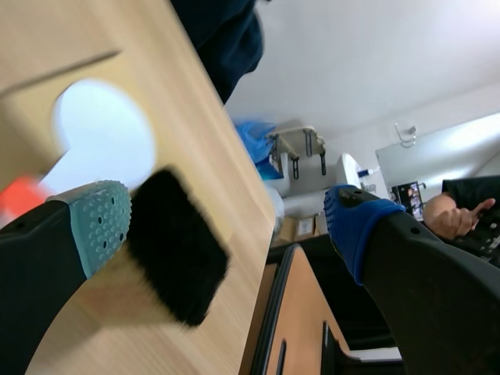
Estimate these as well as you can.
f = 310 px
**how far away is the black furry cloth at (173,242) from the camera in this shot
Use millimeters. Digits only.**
203

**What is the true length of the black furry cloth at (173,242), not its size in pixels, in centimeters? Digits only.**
9.6

